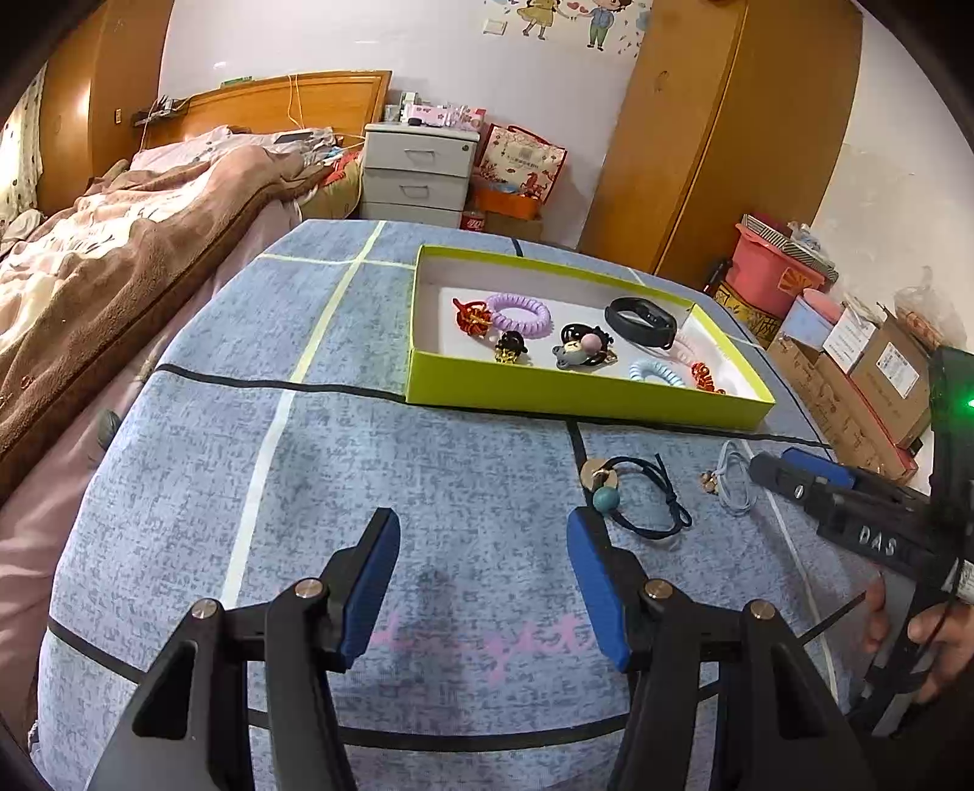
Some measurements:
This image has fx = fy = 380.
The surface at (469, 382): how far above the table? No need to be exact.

2 cm

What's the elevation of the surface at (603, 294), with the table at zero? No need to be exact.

2 cm

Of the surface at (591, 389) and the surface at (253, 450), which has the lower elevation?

The surface at (253, 450)

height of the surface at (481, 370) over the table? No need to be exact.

3 cm

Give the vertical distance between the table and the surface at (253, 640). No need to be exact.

5 cm

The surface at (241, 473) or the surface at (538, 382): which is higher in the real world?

The surface at (538, 382)

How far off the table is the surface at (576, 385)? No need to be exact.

3 cm

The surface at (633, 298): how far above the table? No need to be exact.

3 cm

